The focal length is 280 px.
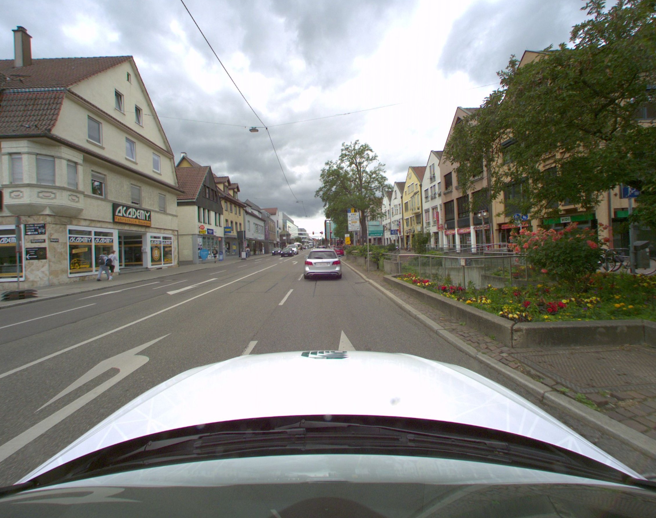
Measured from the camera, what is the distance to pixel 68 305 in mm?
8577

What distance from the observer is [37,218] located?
13197 mm

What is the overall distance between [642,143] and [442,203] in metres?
32.4

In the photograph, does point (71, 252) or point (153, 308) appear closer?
point (153, 308)

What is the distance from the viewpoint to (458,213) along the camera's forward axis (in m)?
32.3

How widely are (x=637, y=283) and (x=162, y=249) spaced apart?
88.0 ft

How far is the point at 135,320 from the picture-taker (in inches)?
245

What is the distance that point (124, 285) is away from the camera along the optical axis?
14.0 meters

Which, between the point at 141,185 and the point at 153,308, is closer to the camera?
the point at 153,308

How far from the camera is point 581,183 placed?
198 inches

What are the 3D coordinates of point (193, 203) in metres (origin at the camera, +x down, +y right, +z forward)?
(-5.91, -14.52, 29.45)

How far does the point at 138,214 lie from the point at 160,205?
11.9 ft

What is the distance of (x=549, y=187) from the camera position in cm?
500

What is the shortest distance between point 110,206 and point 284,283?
1384 centimetres

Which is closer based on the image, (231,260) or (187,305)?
(187,305)

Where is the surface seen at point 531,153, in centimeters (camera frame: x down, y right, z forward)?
(-169, 328, 454)

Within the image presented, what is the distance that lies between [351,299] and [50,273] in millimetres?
15175

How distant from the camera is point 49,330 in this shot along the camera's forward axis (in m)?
5.68

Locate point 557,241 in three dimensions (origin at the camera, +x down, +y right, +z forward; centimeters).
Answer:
(-39, 515, 646)

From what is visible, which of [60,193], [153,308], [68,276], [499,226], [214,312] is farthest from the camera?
[499,226]

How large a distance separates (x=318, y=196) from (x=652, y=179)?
131ft

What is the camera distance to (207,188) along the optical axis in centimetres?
3341

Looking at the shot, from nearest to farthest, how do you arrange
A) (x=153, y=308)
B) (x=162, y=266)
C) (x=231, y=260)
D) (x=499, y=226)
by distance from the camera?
(x=153, y=308), (x=162, y=266), (x=499, y=226), (x=231, y=260)
